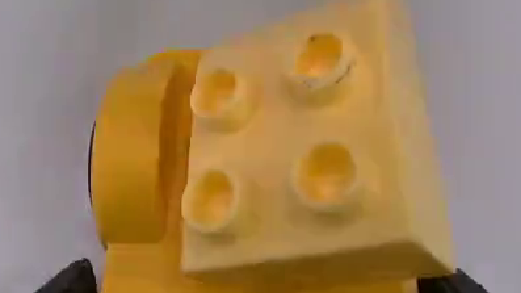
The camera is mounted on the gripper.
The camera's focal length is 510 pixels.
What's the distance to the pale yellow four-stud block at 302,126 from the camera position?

7.0 cm.

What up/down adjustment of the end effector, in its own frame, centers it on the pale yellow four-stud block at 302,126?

Up by 3.9 cm.

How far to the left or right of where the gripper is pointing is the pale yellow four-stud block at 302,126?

Right by 0.6 cm.

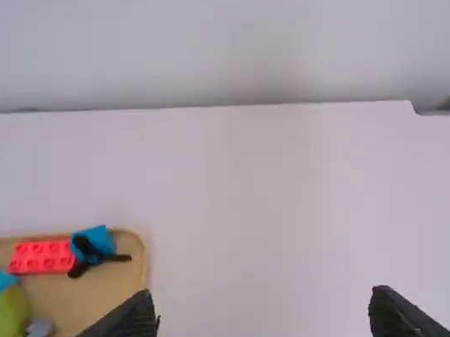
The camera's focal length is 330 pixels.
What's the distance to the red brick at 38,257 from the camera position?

32.2 cm.

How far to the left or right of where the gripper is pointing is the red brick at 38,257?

Left by 22.0 cm.

